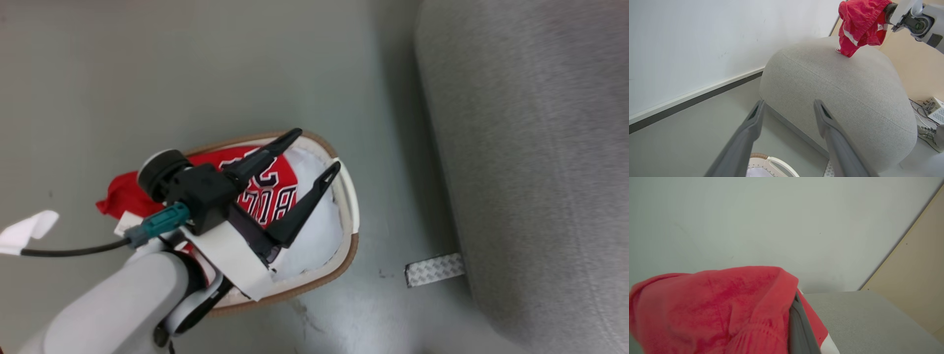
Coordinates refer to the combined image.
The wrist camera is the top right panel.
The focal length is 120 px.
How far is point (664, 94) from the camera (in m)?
0.402
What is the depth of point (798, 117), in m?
0.444
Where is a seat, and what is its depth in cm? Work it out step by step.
Location: (838, 98)
Edges: (782, 48), (911, 150)
Size in pixels = sqrt((911 - 782)^2 + (150 - 48)^2) = 164 px
Physical size ≈ 51.2 cm
Depth = focal length * physical size / size in pixels = 120 * 51.2 / 164 = 37.5 cm
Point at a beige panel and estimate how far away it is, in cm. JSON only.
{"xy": [919, 69], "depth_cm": 116.5}
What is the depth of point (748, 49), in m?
0.603
